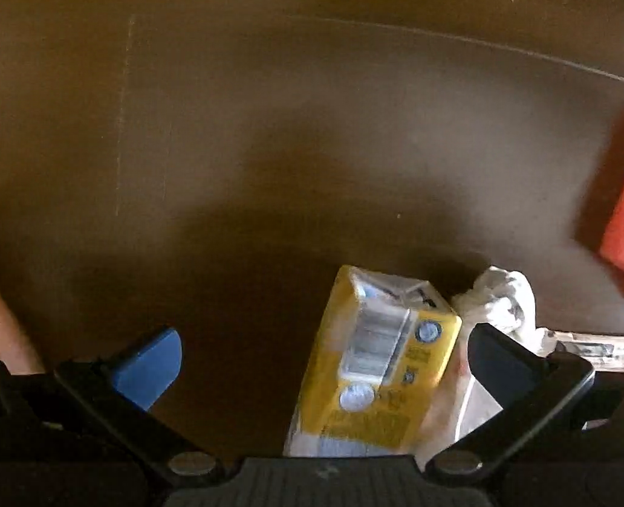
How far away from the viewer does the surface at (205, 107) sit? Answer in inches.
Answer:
6.8 in.
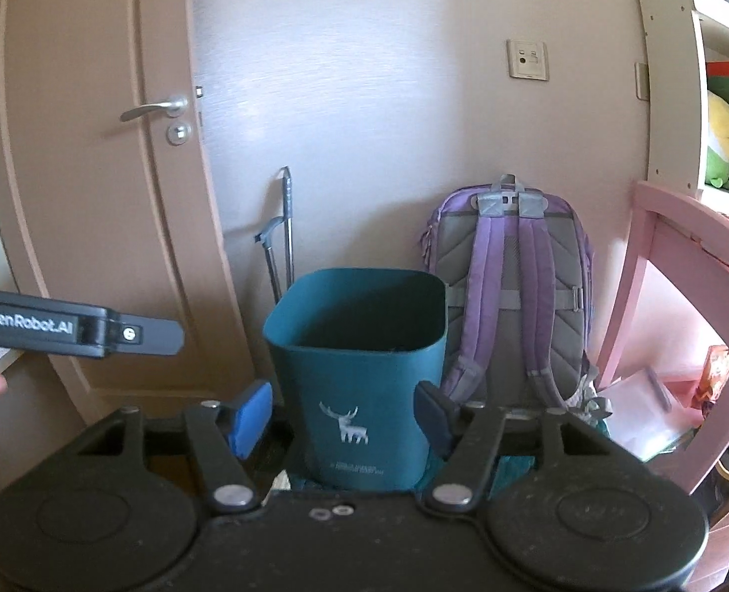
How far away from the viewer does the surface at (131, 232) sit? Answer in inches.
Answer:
30.5 in.
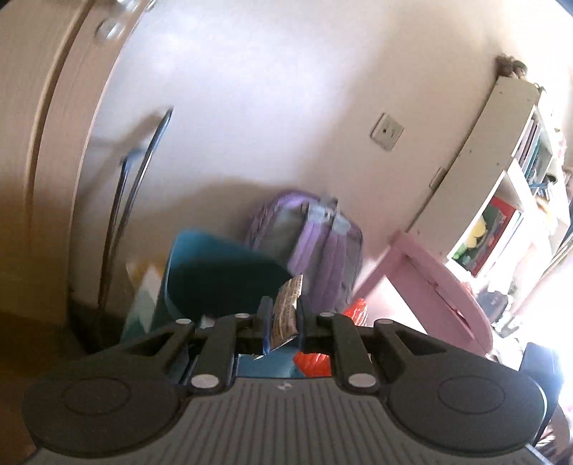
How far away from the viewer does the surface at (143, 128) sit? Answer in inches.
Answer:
21.9 in.
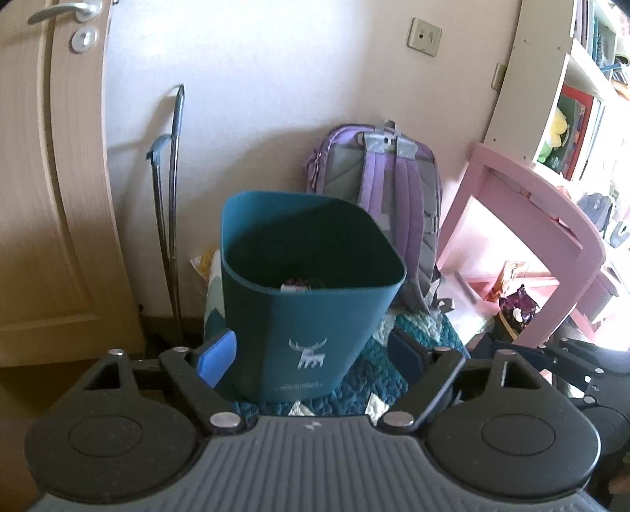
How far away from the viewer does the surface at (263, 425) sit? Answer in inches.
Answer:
2.3 in.
